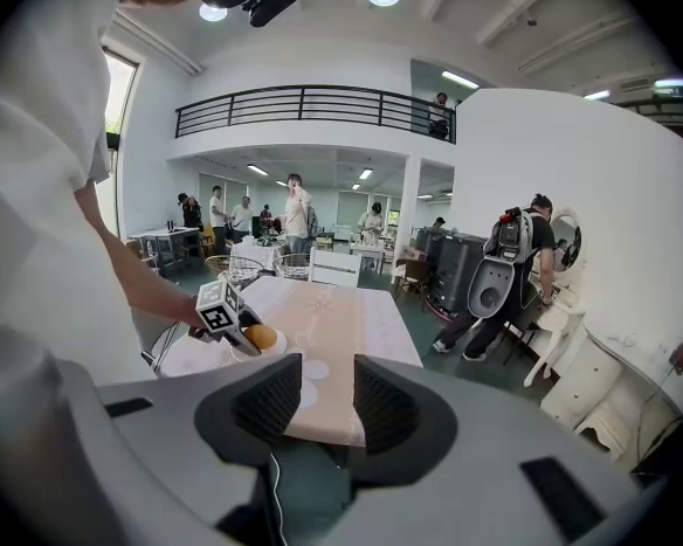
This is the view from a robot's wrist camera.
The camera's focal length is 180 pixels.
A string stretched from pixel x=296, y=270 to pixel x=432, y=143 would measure 3.50 metres.
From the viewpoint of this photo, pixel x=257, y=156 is 3.68 metres away.
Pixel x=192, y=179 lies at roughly 3.61 metres from the camera.
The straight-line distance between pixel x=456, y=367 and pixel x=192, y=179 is 6.61 metres.
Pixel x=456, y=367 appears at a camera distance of 1.33 metres.
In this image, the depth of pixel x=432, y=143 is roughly 2.79 metres.
